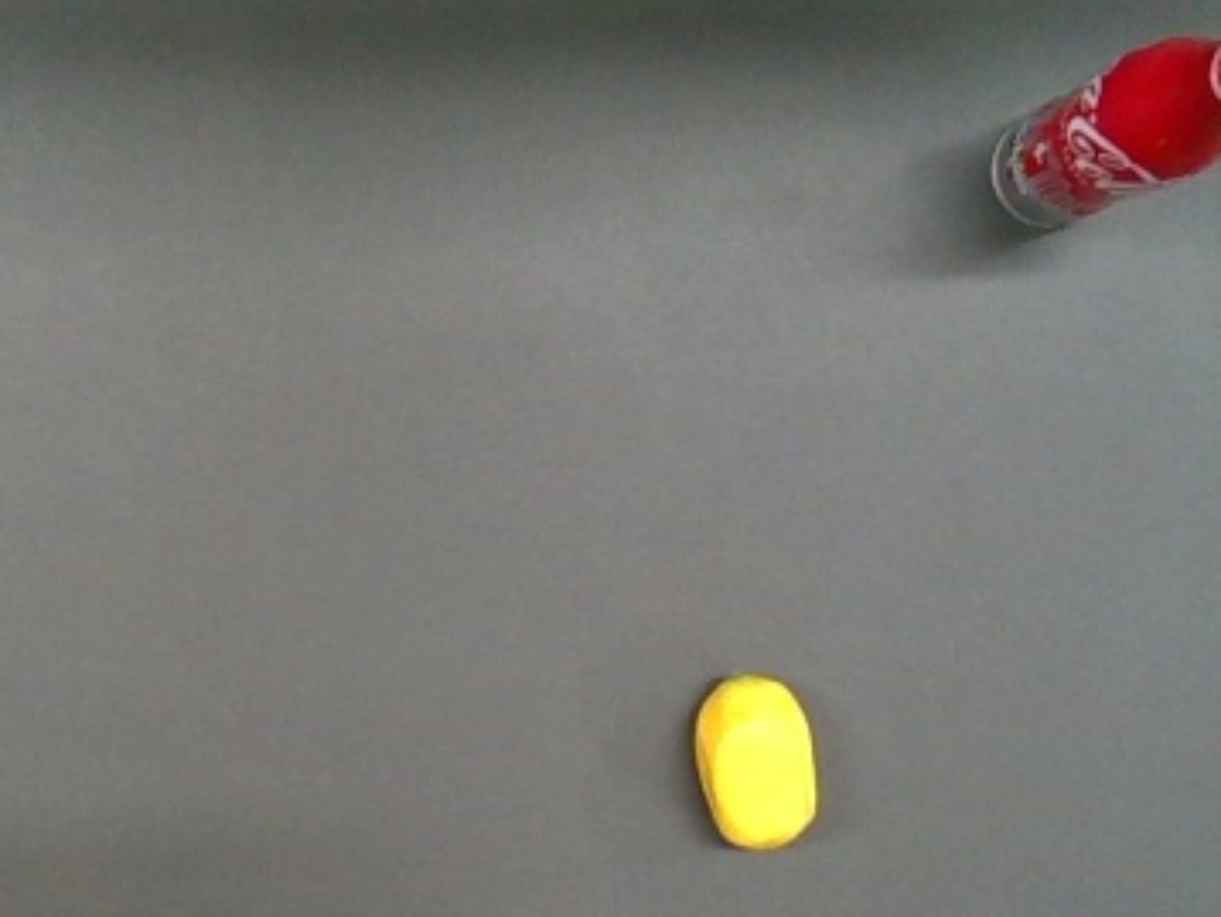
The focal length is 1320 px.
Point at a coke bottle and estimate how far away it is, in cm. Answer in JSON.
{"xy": [1178, 100], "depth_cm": 44.5}
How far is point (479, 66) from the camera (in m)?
0.590
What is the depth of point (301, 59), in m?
0.592
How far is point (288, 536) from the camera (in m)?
0.616
